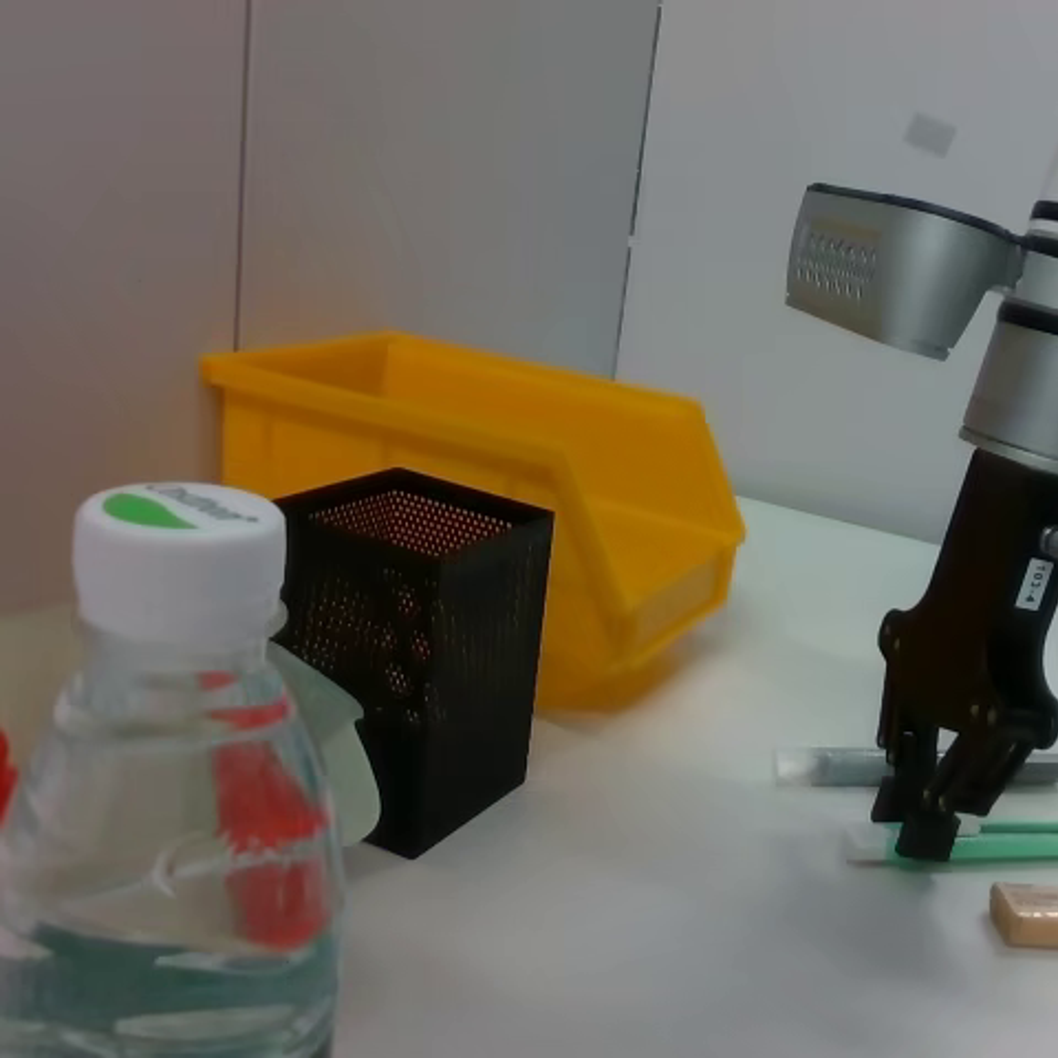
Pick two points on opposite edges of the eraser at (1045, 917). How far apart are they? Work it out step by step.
Physical size ≈ 2.0 cm
Opposite edges: (1044, 946), (1048, 887)
Apparent size = √((1048 − 1044)² + (946 − 887)²) = 59 px
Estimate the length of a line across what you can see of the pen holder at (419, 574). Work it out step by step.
Physical size ≈ 14.0 cm
Opposite edges: (415, 474), (415, 856)
Apparent size = 856 − 474 = 382 px
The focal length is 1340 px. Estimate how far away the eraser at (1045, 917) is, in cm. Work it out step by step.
Distance from the camera = focal length × physical size / apparent size = 1340 × 2.0 / 59 = 45.4 cm
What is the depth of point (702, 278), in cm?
95.7
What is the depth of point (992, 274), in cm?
39.5
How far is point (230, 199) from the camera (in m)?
0.583
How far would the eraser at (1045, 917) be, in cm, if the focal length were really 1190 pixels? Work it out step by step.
Distance from the camera = focal length × physical size / apparent size = 1190 × 2.0 / 59 = 40.3 cm
